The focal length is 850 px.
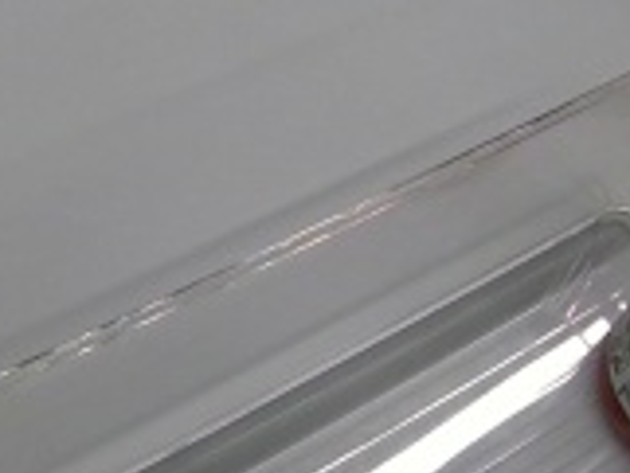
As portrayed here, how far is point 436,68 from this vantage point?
1.127 feet

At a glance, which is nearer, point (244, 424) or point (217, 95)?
point (244, 424)

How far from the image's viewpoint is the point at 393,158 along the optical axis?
12.32 inches

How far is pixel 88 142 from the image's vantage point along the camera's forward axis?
30.1 cm

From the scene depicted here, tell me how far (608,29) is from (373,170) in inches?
5.15

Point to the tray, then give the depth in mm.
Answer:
(318,455), 240 mm

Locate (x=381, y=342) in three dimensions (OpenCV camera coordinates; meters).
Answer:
(0.020, 0.033, 0.265)

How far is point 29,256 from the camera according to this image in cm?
26.9

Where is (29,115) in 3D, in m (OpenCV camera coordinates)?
(-0.106, -0.045, 0.306)

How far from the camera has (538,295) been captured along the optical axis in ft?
0.925

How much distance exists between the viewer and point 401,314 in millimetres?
272

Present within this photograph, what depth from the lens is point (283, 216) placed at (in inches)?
11.47

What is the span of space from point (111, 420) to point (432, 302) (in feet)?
0.351

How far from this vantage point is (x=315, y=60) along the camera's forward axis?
339 mm

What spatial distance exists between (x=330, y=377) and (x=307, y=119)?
10.8 cm

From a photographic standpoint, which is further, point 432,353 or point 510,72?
point 510,72

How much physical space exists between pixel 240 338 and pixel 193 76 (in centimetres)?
11.7

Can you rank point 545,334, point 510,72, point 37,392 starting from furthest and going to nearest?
point 510,72, point 545,334, point 37,392
